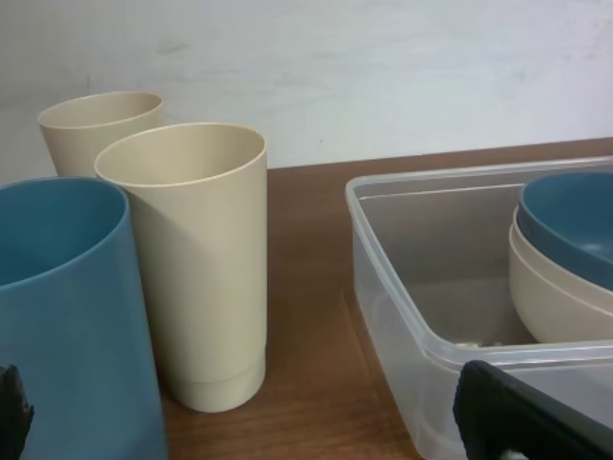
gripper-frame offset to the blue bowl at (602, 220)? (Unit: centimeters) You'd move 27.8 centimeters to the right, 7.6 centimeters down and 24.5 centimeters forward.
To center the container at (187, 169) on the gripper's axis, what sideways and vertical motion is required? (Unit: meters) To line the gripper up with the container at (187, 169) in its own frame, it should move 0.038 meters to the left and 0.022 meters down.
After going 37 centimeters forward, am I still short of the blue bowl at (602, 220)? No.
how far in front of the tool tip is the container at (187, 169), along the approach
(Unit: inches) Approx. 8.1 inches.
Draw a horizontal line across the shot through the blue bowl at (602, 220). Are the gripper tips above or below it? The gripper tips appear below the blue bowl at (602, 220) in the shot.
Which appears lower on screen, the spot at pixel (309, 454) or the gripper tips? In the image, the spot at pixel (309, 454) appears lower than the gripper tips.
